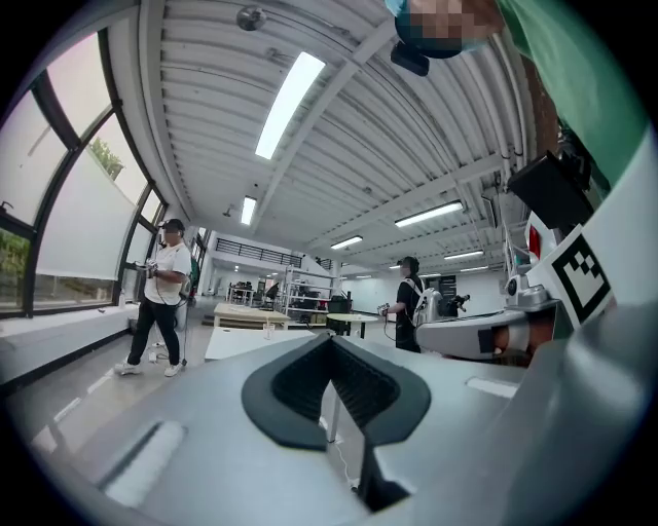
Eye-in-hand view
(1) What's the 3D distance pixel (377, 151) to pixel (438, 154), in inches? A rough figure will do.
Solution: ~29 in
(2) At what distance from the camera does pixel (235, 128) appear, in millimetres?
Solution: ~1362 mm
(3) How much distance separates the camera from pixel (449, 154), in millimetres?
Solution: ~1437 mm
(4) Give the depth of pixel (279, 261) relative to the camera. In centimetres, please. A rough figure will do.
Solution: ~526 cm
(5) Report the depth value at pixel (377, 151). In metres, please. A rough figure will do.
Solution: ~1.67 m
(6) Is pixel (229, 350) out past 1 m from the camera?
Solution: No
